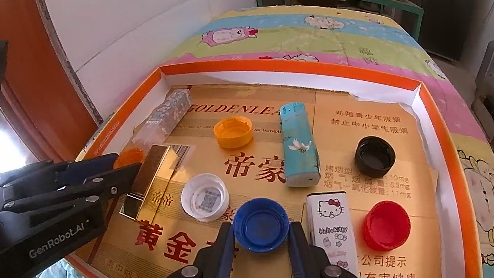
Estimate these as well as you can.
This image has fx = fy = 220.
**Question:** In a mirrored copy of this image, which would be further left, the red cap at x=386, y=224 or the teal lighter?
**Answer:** the red cap

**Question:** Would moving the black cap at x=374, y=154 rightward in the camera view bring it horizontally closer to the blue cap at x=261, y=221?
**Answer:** no

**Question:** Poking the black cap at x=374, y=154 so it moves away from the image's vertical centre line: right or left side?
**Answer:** left

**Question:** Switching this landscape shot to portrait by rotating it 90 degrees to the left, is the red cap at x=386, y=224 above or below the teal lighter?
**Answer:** above

